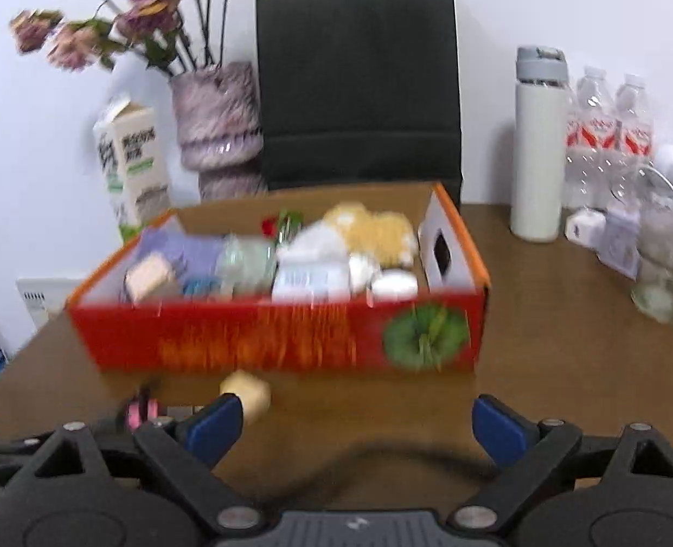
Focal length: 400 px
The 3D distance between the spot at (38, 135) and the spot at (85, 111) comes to 19 centimeters.
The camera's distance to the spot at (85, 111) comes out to 66 centimeters.
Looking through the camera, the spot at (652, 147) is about 44 centimeters away.
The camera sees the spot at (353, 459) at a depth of 22 centimeters.
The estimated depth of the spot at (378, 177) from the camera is 50 centimeters.
